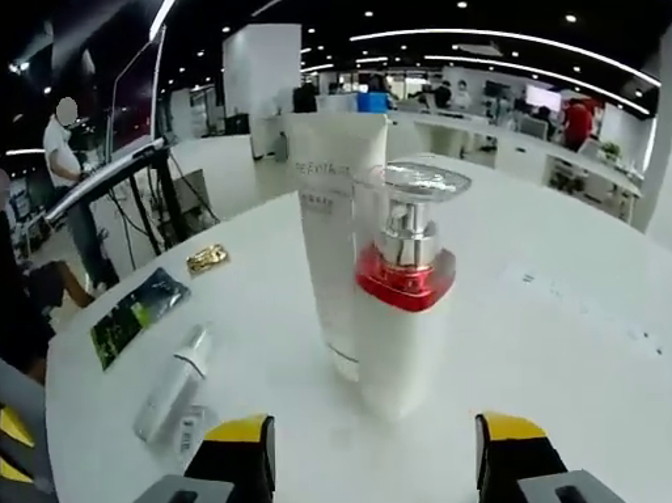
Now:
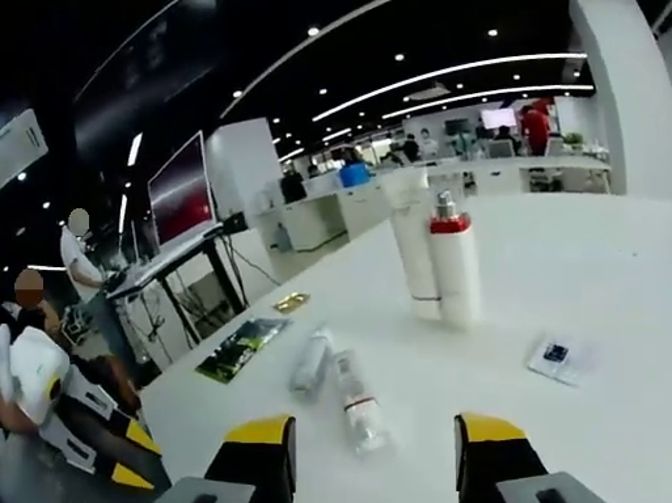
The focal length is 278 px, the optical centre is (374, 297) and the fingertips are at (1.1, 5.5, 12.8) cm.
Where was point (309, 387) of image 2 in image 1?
[152, 440]
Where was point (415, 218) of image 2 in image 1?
[339, 226]
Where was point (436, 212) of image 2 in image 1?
[382, 242]
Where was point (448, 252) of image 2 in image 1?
[383, 331]
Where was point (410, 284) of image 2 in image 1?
[326, 321]
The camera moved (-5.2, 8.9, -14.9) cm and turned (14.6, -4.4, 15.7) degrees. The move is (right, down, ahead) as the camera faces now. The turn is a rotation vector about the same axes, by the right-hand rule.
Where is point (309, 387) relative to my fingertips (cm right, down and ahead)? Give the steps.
In image 1: (152, 440)
Lens distortion: too large to triangulate
Depth by eye ≈ 25.8 cm
Right of the camera ≈ -6.3 cm
Down from the camera ≈ 8.8 cm
From the fingertips = (right, down, depth) − fingertips = (-6.3, 8.8, 25.8) − (1.1, 5.5, 12.8) = (-7.4, 3.3, 13.0) cm
Between the fingers? no
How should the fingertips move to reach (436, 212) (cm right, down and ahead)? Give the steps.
In image 1: (382, 242)
Lens distortion: small
Corrected for the turn = (382, 242) rotated by (-14.6, 4.4, -15.7) degrees = (398, 310)
Shift in y = 310 − 212 = 98 px
Pixels from centre = 310 − 297 = 13 px
Depth = (focal length × move down − pixels from centre × move ahead) / shift = (278 × 8.9 − 13 × (-14.9)) / 98 = (2474.2 − (-193.7)) / 98 = 2667.9 / 98 = 27.2 cm
Right of the camera ≈ 6.4 cm
Down from the camera ≈ -8.7 cm
From the fingertips = (right, down, depth) − fingertips = (6.4, -8.7, 27.2) − (1.1, 5.5, 12.8) = (5.3, -14.2, 14.4) cm
Between the fingers? no
